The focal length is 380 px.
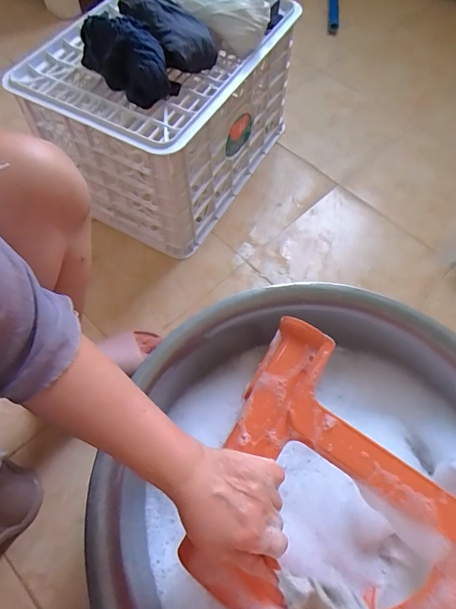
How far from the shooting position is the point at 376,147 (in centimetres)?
92.5

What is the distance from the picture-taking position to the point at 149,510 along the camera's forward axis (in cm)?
53.1

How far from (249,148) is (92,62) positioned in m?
0.345

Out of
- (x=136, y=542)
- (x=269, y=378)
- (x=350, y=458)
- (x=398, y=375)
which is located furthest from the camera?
(x=398, y=375)

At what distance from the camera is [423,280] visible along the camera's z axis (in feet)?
2.507

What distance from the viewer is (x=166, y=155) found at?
0.552m

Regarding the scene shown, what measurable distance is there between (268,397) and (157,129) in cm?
43.8

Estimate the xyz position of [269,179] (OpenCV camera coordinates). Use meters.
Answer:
(0.096, -0.290, 0.887)

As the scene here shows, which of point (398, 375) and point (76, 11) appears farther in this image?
point (76, 11)

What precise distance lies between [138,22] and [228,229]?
1.243 ft

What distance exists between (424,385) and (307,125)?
77.2 cm

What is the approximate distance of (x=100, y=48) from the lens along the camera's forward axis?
56.8 centimetres

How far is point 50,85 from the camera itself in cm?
63.7

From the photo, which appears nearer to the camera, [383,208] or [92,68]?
[92,68]

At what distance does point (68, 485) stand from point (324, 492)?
1.249 ft

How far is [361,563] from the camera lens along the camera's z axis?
0.492 m

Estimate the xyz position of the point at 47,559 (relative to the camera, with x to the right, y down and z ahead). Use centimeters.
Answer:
(-25.6, 36.3, 54.2)

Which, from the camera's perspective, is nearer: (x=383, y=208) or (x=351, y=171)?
(x=383, y=208)

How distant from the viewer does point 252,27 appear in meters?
0.616

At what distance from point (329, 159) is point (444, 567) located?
839 mm

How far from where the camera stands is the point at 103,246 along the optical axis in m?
0.770

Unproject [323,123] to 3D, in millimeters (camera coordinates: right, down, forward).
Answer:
(256, -483, 1024)

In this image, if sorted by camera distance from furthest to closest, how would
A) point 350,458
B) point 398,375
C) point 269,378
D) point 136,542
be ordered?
point 398,375, point 136,542, point 269,378, point 350,458
